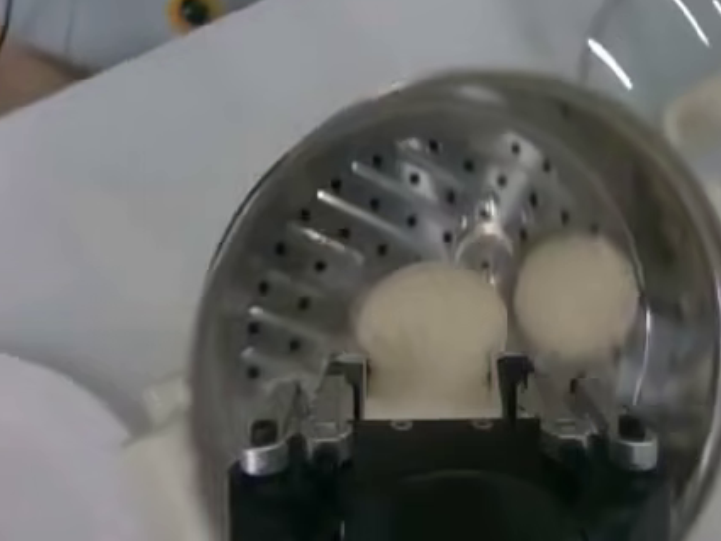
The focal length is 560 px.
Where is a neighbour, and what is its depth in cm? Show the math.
Position in the image: (575, 290)
Endpoints: (549, 353), (603, 238)
Apparent span = sqrt((603 - 549)^2 + (353 - 238)^2) = 127 px
Real span ≈ 7.4 cm
Distance = focal length * real span / apparent span = 560 * 7.4 / 127 = 32.6 cm
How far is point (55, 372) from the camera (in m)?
0.397
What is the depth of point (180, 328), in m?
0.437
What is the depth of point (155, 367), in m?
0.432
